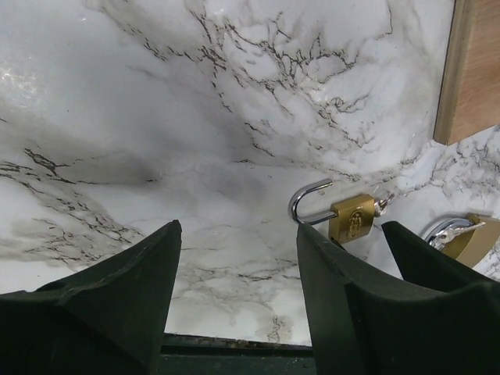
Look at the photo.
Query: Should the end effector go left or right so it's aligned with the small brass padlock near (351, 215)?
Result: Should be right.
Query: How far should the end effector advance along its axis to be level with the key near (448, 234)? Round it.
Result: It's 8 centimeters.
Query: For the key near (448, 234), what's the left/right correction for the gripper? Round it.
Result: I'd say 20 centimeters right.
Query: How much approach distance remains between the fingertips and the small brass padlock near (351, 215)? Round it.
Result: Around 5 centimeters to go.
